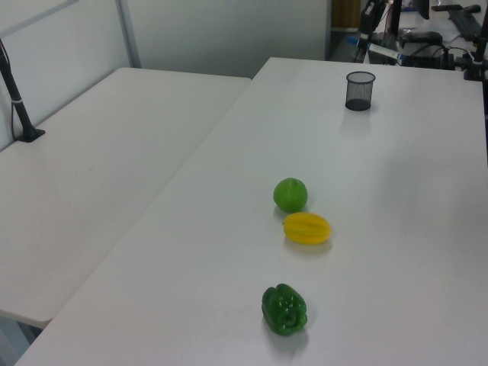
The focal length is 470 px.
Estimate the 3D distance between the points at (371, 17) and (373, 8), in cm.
2.5
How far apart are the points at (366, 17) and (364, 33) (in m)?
0.062
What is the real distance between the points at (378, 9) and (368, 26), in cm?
4.5
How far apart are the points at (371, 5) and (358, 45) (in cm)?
10.6
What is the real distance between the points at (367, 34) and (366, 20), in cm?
5.3
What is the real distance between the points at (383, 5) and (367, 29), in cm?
7.0
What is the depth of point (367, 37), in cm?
111.1
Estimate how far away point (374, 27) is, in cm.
111.4
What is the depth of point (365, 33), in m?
1.099
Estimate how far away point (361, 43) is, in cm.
111.8
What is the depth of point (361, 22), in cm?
106.4
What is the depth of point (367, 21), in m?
1.053
